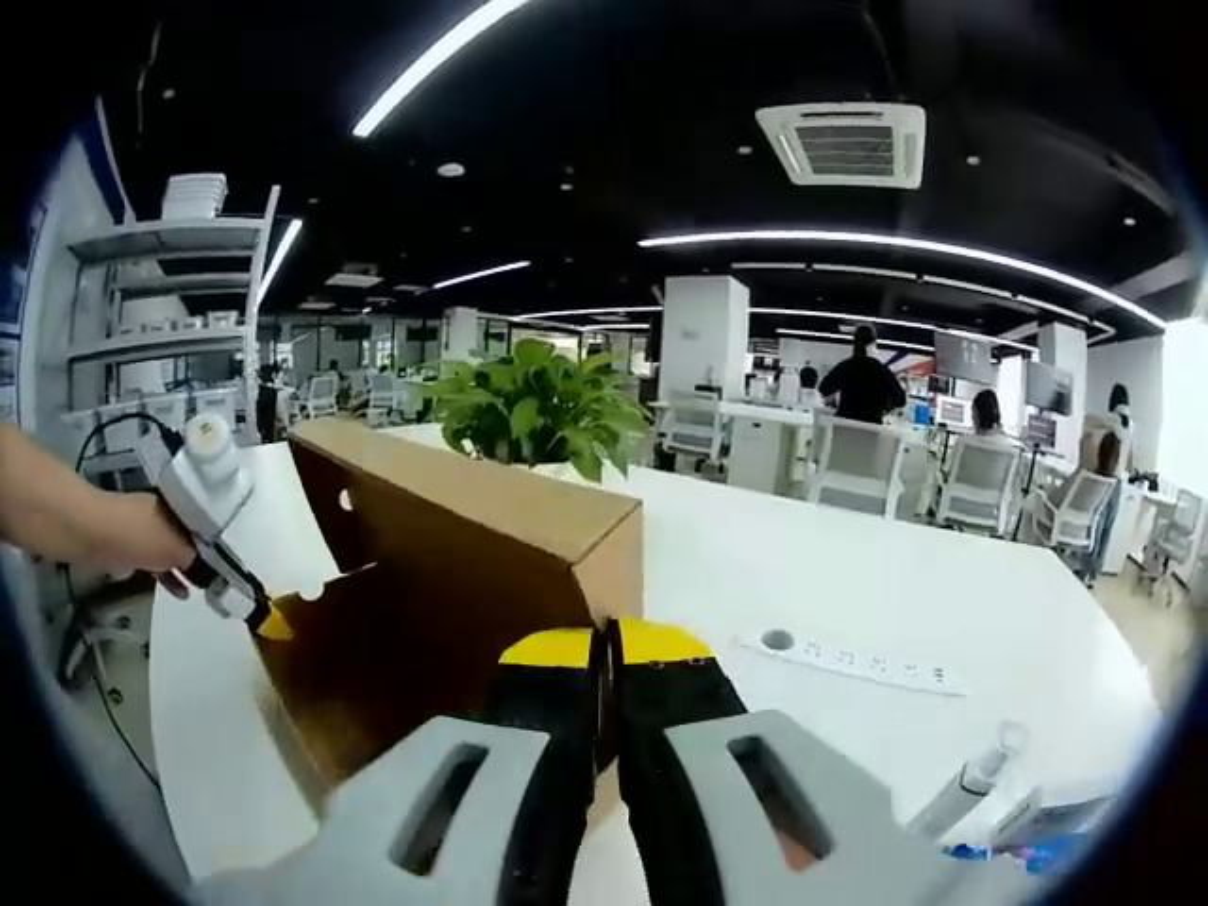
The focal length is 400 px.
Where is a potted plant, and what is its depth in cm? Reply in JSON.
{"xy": [531, 406], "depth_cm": 54.8}
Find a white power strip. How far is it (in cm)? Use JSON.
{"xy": [778, 642], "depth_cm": 38.7}
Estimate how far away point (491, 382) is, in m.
0.594
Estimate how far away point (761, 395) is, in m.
5.404
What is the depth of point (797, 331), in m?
5.450
